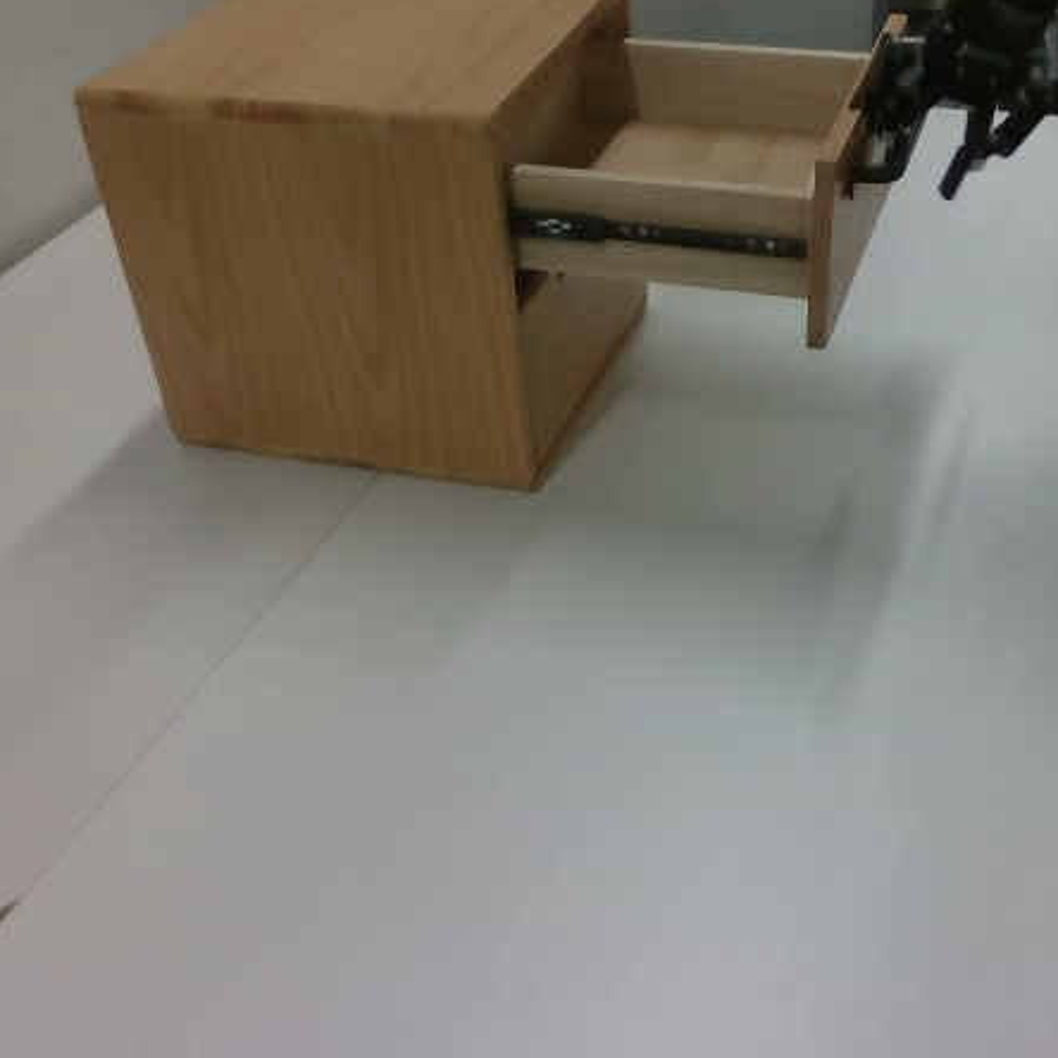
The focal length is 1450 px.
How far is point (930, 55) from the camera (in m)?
1.058
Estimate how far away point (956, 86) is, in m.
1.065
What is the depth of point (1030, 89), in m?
1.083
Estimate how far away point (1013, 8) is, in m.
1.012
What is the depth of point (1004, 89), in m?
1.075
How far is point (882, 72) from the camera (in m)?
1.078
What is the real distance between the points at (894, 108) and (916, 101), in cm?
2.1
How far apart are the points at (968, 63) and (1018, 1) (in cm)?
6.3
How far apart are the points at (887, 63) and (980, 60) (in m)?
0.068
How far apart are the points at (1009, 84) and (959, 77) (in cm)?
4.3
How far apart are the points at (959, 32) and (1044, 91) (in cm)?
9.1
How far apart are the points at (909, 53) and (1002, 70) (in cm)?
7.0
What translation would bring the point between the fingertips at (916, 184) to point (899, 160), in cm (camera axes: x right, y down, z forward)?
-1.8, -1.3, -2.5
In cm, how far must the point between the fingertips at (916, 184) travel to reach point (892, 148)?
4.2
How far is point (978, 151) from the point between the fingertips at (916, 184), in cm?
5.4
